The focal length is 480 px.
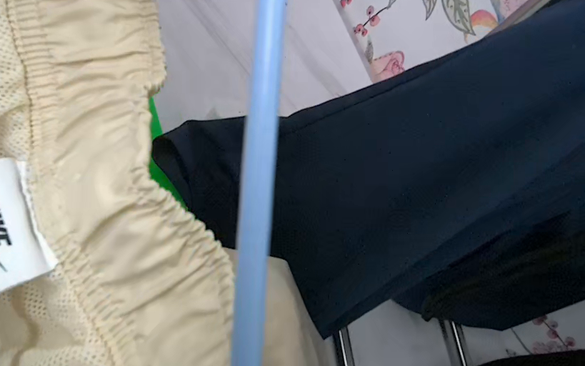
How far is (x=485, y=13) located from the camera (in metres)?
0.665

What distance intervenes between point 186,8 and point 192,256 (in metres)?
0.501

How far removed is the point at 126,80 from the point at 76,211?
0.129 feet

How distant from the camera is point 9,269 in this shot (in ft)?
0.396

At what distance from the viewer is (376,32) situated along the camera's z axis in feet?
2.569

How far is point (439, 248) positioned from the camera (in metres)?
0.266

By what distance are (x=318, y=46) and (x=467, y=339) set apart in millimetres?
404

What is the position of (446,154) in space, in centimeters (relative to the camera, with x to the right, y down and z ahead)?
(7.6, -1.4, 25.6)

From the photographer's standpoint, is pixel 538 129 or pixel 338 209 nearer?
pixel 538 129

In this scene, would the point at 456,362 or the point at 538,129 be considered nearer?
the point at 538,129

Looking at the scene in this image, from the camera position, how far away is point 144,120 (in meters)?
0.138

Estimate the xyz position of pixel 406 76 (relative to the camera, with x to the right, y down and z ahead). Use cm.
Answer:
(6.0, -5.5, 27.2)

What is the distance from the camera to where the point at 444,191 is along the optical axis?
258 mm

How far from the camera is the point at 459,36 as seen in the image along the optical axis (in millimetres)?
690

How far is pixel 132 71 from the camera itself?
140mm

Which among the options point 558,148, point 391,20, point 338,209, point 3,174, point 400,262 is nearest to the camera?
point 3,174

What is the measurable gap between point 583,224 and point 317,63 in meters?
0.393
